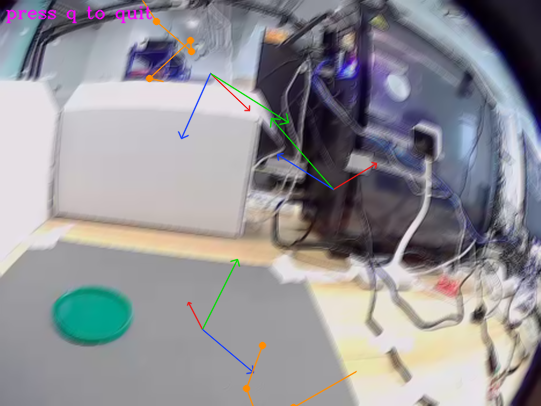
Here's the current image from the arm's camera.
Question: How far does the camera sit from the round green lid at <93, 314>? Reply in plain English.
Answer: The depth of the round green lid at <93, 314> is 253 mm.

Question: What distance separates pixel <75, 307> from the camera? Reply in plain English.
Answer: The photo places pixel <75, 307> at a depth of 254 mm.

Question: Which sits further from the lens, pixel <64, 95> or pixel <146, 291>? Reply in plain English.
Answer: Out of pixel <146, 291> and pixel <64, 95>, the one further from the camera is pixel <64, 95>.

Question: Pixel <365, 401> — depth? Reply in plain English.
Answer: Along the camera's viewing axis, pixel <365, 401> is 211 mm out.

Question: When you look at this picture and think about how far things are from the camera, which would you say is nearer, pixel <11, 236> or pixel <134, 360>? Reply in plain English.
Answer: Between pixel <11, 236> and pixel <134, 360>, the one closer to the camera is pixel <134, 360>.

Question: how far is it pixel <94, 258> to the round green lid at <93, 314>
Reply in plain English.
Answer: The direct distance between pixel <94, 258> and the round green lid at <93, 314> works out to 131 mm.

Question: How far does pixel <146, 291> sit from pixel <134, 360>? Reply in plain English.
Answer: The segment joining pixel <134, 360> and pixel <146, 291> has a length of 112 mm.

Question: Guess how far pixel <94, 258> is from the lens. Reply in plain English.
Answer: Looking through the camera, pixel <94, 258> is about 365 mm away.

